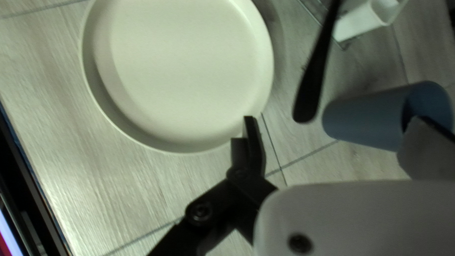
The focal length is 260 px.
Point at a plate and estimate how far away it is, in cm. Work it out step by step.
Location: (177, 53)
Endpoints: (85, 76), (272, 76)
Span in the image = 272 − 85 = 187 px
True span ≈ 24.7 cm
Depth = focal length × true span / span in the image = 260 × 24.7 / 187 = 34.3 cm
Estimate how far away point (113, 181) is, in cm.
33.2
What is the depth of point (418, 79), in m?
0.495
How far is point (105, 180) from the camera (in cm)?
32.9
